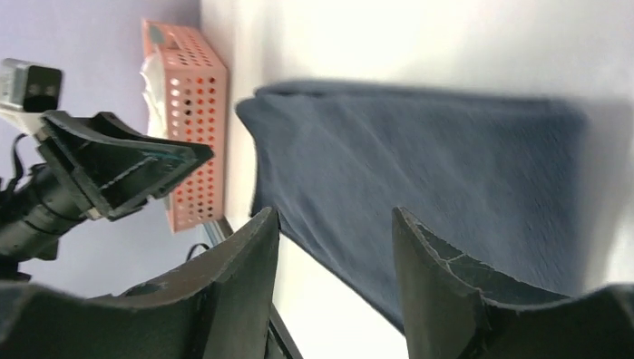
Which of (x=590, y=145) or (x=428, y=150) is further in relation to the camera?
(x=428, y=150)

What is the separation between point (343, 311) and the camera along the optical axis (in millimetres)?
339

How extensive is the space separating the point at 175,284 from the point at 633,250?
0.498 feet

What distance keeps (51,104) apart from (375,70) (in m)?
0.30

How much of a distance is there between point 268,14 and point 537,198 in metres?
0.32

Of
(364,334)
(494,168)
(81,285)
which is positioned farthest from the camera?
(81,285)

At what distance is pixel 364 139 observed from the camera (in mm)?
262

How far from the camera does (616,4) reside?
127 millimetres

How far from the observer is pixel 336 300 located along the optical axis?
1.132 feet

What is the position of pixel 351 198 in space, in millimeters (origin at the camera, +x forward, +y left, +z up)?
(287, -26, -14)

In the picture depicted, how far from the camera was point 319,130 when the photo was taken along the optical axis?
313mm

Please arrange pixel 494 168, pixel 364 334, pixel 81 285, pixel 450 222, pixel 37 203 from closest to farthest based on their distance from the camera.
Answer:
pixel 494 168 → pixel 450 222 → pixel 364 334 → pixel 37 203 → pixel 81 285

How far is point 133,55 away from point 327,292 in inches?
22.19

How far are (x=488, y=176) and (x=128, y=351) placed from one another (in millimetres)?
168

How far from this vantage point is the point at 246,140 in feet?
1.65

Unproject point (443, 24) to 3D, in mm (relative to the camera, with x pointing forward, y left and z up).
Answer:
(196, -65, 80)

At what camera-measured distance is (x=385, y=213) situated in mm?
255

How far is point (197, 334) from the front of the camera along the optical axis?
0.209 feet

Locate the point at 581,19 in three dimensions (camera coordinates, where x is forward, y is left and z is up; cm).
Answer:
(13.7, -9.8, 5.9)

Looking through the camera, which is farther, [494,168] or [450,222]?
[450,222]

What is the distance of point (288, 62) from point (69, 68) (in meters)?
0.48

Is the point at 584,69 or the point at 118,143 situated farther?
the point at 118,143

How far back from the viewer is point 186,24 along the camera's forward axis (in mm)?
674
